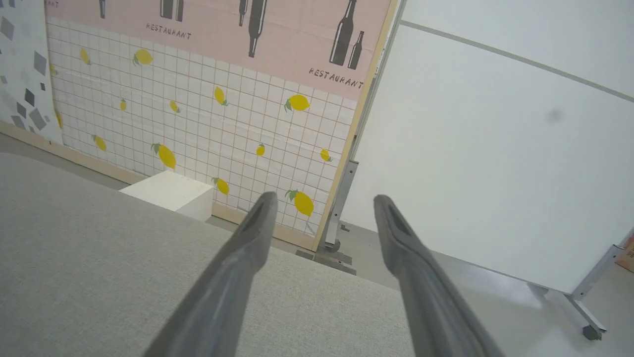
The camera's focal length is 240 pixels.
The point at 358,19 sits 0.702 m from the camera.
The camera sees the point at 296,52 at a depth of 0.766 m.
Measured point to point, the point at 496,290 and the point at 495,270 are 0.095 m apart.
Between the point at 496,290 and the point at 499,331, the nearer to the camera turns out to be the point at 499,331.
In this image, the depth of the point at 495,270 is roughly 1.095 m.
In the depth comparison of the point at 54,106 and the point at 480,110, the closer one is the point at 480,110.
